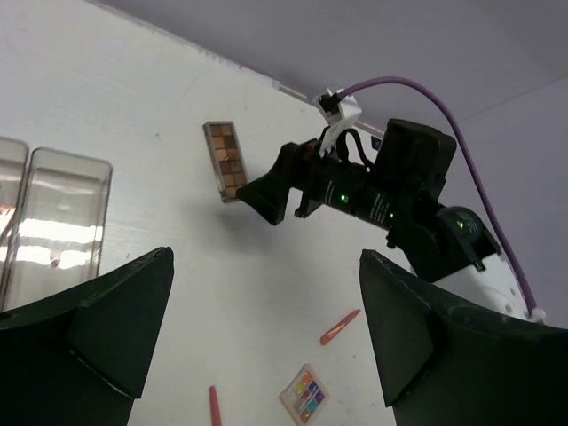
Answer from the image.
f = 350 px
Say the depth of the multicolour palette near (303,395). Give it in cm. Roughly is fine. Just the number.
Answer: 55
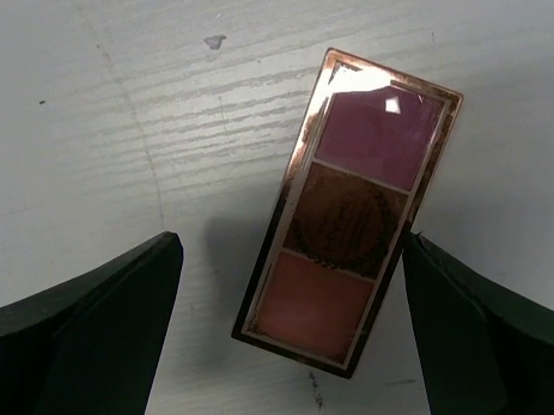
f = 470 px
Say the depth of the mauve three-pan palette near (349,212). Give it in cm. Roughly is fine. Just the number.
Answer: 16
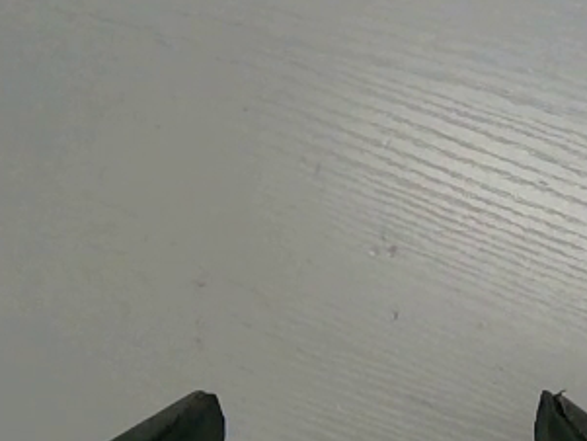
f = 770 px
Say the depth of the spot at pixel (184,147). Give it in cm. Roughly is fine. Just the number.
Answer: 31
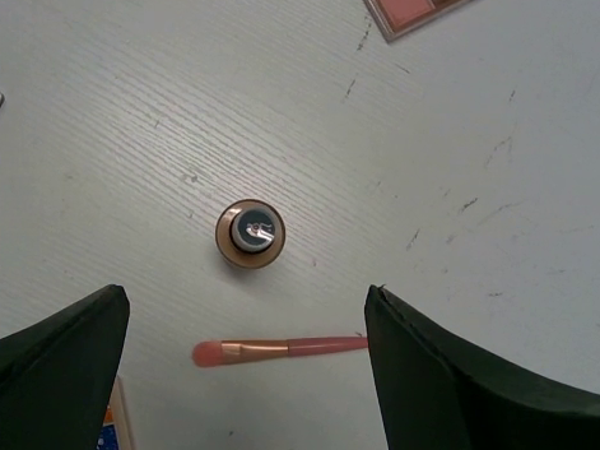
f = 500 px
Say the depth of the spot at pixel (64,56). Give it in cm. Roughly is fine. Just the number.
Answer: 30
